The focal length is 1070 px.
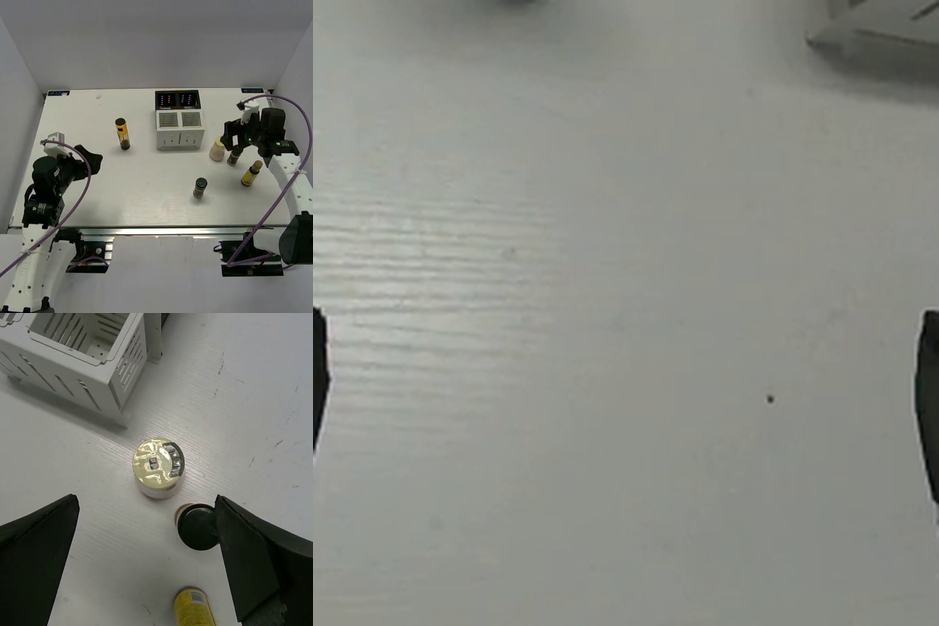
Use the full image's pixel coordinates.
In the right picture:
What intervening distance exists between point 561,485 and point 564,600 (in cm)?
3.8

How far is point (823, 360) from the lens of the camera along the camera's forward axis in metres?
0.441

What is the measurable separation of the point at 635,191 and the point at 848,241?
0.340 ft

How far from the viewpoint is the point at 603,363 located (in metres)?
0.396

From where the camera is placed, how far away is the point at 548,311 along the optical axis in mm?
390

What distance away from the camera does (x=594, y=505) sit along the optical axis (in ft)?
1.259

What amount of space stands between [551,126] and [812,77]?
134 millimetres

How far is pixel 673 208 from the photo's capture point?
16.60 inches

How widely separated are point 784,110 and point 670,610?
0.211m

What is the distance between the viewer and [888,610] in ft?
1.419

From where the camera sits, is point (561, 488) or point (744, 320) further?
point (744, 320)

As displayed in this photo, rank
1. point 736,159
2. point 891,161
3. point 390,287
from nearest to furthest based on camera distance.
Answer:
1. point 390,287
2. point 736,159
3. point 891,161

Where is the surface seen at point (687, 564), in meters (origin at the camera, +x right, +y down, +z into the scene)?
(0.022, 0.090, 0.396)

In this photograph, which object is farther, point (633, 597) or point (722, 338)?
point (722, 338)

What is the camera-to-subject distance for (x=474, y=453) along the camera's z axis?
36.8cm

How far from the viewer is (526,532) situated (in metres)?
0.371

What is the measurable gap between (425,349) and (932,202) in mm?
249

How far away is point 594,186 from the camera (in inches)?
16.05

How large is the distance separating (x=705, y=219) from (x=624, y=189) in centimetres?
3.7

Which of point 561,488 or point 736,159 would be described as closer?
point 561,488

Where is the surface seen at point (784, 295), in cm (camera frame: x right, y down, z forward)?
(6.5, -0.8, 43.9)

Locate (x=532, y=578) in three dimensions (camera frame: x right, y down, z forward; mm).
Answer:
(-31, 88, 369)

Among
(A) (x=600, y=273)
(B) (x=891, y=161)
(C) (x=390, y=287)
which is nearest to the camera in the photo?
(C) (x=390, y=287)
